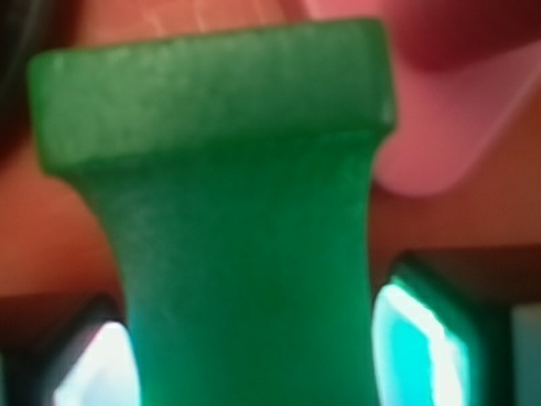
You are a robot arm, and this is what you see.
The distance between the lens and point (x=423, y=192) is 8 cm.
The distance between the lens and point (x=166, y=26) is 8 cm.
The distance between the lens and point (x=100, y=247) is 8 cm.
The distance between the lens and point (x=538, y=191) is 8 cm.
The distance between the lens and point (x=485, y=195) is 8 cm.
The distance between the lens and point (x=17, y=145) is 8 cm.
